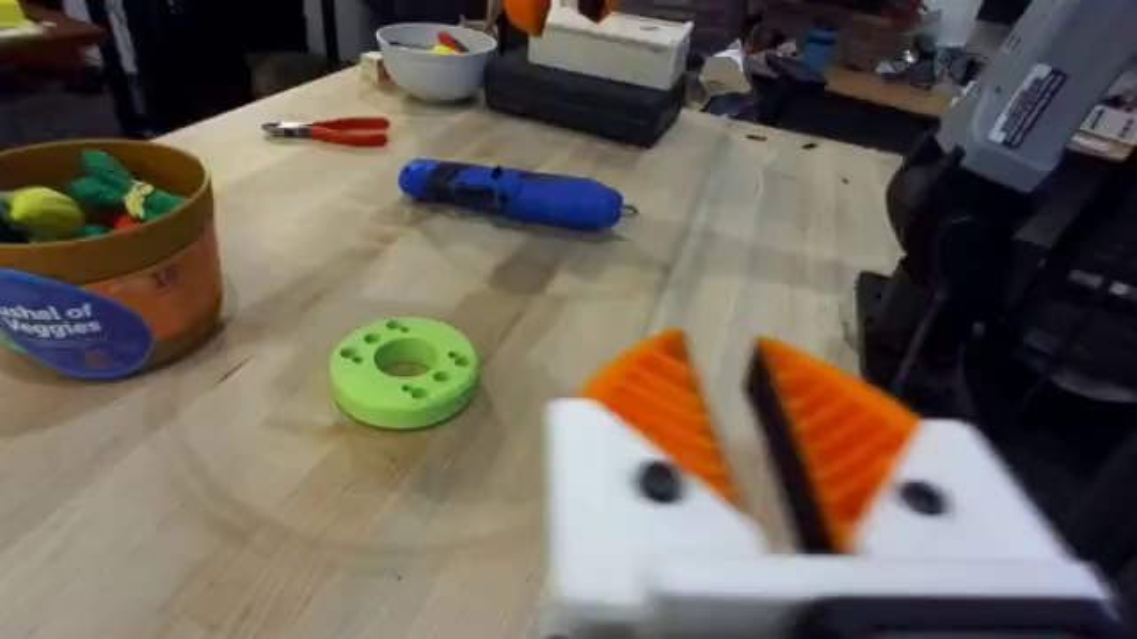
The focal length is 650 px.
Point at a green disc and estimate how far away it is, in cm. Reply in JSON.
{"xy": [404, 361], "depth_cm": 41.8}
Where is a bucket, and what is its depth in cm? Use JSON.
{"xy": [109, 295], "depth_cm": 34.4}
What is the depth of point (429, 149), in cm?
71.8
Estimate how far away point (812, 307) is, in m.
0.534
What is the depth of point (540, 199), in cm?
57.5
